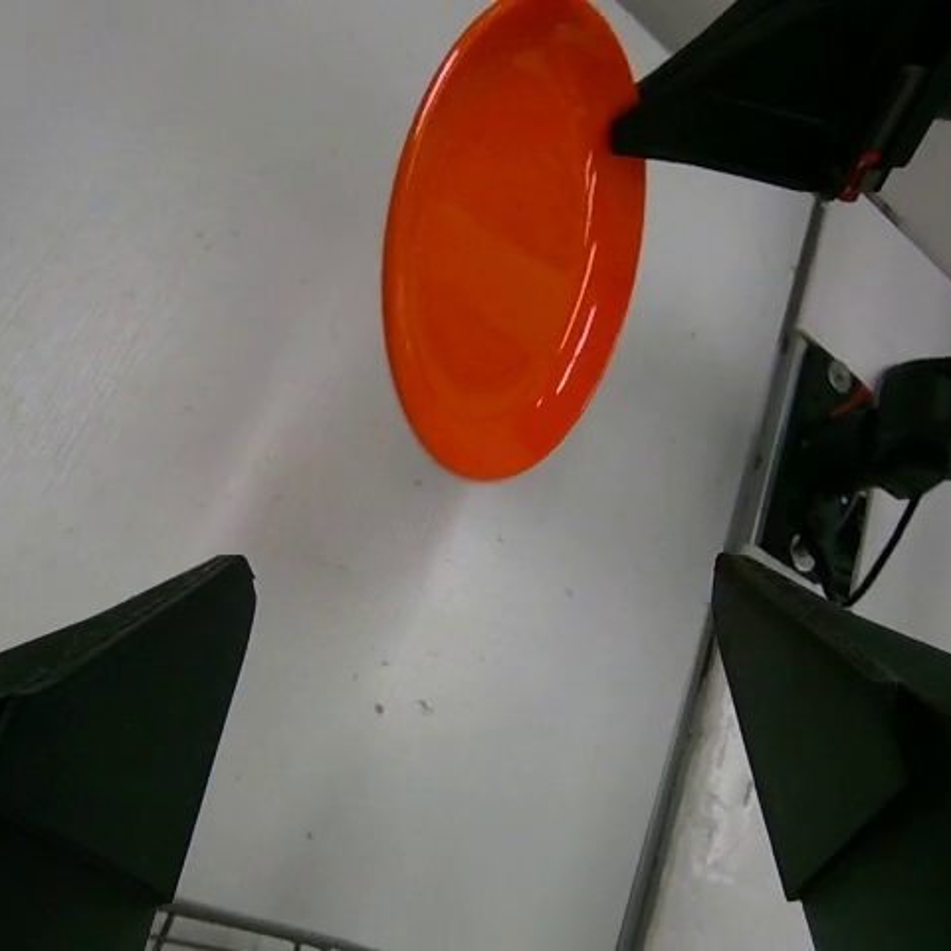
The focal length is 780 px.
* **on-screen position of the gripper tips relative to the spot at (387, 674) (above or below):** above
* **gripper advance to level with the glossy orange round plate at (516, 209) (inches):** 5.6
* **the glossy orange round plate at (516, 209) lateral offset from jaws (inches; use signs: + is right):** +0.4
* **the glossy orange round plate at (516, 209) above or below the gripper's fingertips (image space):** above
